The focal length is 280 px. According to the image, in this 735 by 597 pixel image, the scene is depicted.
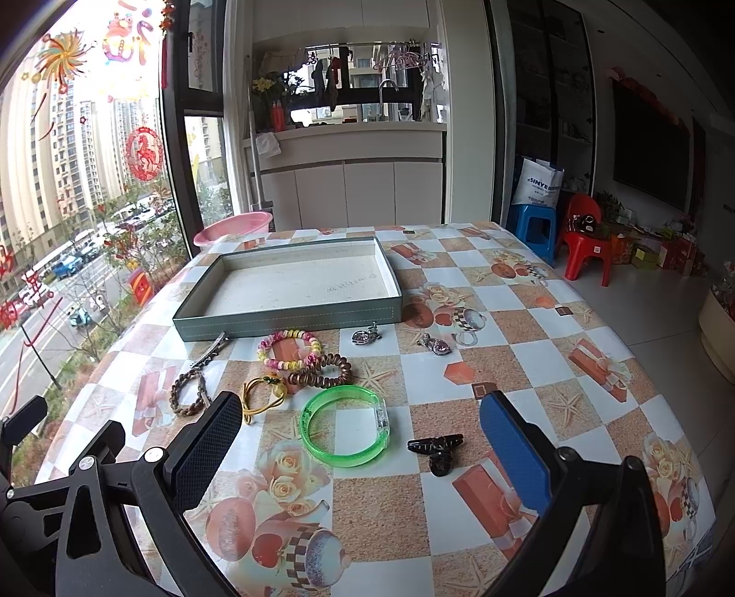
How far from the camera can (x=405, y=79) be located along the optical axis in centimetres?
152.0

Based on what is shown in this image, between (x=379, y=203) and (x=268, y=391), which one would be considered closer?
(x=268, y=391)

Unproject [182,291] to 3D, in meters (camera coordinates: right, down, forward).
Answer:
(-0.314, -0.039, 0.429)

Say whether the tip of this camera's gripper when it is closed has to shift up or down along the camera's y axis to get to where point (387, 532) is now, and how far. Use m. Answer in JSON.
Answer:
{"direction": "down", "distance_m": 0.108}

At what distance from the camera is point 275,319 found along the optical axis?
0.315 m

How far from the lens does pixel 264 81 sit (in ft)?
3.848

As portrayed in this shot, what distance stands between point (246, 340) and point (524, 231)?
5.787ft

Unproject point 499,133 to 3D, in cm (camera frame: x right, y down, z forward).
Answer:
(76.6, -99.2, 118.8)

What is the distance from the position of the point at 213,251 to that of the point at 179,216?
83.4 centimetres

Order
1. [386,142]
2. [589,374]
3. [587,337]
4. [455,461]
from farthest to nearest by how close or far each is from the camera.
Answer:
[386,142] → [587,337] → [589,374] → [455,461]

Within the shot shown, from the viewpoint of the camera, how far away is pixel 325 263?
48.0 cm

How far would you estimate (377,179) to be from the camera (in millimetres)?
1504

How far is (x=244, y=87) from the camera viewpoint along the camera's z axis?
1.154 m

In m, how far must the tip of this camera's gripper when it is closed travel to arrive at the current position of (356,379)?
0.140

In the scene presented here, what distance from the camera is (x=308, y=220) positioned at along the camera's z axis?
1658mm

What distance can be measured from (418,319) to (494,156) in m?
1.445

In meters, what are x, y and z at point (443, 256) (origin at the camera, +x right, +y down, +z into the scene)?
(0.151, -0.102, 0.489)

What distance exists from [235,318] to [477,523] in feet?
1.027

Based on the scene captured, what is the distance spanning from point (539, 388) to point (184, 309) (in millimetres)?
439

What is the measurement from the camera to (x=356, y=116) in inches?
67.40

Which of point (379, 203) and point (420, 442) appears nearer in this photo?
point (420, 442)

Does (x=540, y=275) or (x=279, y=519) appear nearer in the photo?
(x=279, y=519)

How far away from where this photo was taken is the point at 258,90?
1.198 meters

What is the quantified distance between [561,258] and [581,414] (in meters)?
1.974

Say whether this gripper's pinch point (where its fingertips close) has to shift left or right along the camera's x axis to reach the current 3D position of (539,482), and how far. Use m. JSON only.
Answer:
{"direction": "right", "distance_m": 0.048}

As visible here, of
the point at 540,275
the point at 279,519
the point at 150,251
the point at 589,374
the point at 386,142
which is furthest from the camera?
the point at 386,142

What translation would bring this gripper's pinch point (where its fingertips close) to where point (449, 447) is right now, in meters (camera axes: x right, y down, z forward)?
(0.066, 0.063, 0.057)
